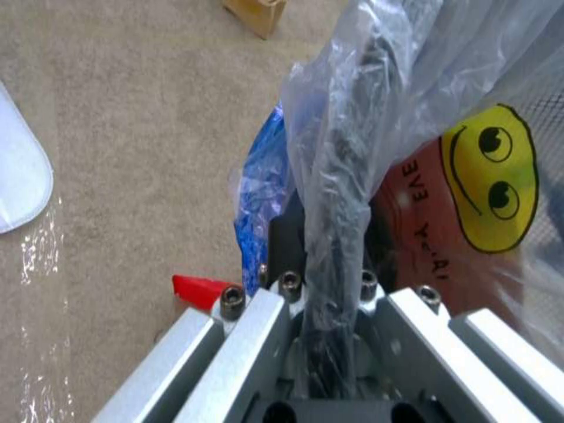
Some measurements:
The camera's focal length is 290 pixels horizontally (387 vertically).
I'm trying to tell which is farther from the camera, the spot at (409, 366) or the spot at (49, 369). Use a full sentence. Given the spot at (409, 366) and the spot at (49, 369), the farther one from the lens is the spot at (49, 369).
I'm trying to tell which is farther from the camera, the spot at (22, 85) or the spot at (441, 382). Use a full sentence. Given the spot at (22, 85) and the spot at (441, 382), the farther one from the lens is the spot at (22, 85).
I'm trying to tell which is farther from the camera, the spot at (120, 211) or the spot at (217, 150). Use a full sentence. Given the spot at (120, 211) and the spot at (217, 150), the farther one from the lens is the spot at (217, 150).
Please give distance of the spot at (409, 366) from the spot at (29, 151). A rough figure will do. Use a full sentence. Measured point to point, the spot at (409, 366) and the spot at (29, 151) are 50 centimetres apart.
